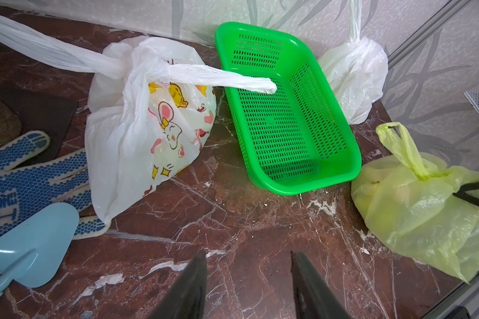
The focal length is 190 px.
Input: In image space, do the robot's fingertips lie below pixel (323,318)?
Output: No
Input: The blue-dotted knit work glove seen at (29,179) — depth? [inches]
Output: 9.8
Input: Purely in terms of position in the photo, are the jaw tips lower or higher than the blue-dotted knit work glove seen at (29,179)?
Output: Lower
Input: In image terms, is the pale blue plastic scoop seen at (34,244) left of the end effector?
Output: Yes
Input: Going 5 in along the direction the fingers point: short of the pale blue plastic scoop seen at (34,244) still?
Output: No
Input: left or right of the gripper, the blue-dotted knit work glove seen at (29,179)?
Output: left
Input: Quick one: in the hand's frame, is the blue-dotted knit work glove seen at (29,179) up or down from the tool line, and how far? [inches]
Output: down: 2.0
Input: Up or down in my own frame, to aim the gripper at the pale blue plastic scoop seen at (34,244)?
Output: down
